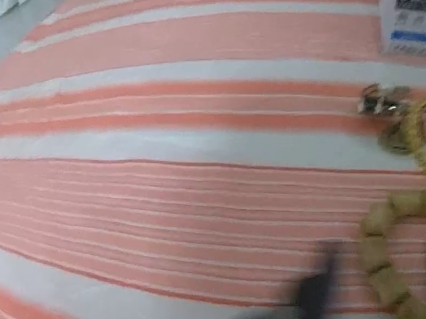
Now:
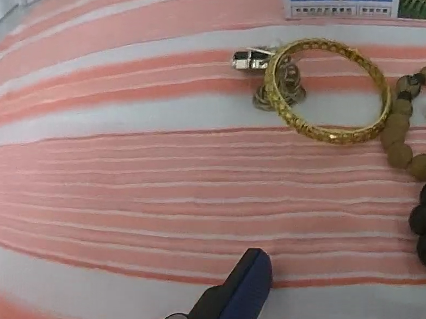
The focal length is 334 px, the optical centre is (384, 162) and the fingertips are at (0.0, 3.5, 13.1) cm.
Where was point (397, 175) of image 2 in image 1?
out of view
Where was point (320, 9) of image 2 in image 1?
[417, 49]
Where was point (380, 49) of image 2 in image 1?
out of view
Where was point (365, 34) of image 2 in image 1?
out of view
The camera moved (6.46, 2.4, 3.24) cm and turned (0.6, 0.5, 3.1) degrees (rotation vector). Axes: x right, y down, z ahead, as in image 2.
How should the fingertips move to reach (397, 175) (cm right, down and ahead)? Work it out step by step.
Match in image 1: out of view, so can't triangulate
Depth: about 14.4 cm
Right of the camera = (x - centre x) * depth / focal length = (397 - 384) * 14.4 / 334 = 0.6 cm
Down from the camera = (y - centre y) * depth / focal length = (175 - 162) * 14.4 / 334 = 0.6 cm
From the fingertips = (right, down, depth) - fingertips = (0.6, 0.6, 14.4) - (0.0, 3.5, 13.1) = (0.6, -2.9, 1.3) cm
Would closing now pinch that exact spot? no
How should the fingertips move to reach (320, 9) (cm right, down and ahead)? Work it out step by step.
Match in image 1: (417, 49)
Lens distortion: too large to triangulate
Depth: about 22.5 cm
Right of the camera: about -4.7 cm
Down from the camera: about -11.3 cm
From the fingertips = (right, down, depth) - fingertips = (-4.7, -11.3, 22.5) - (0.0, 3.5, 13.1) = (-4.7, -14.8, 9.4) cm
Would closing now pinch that exact spot? no
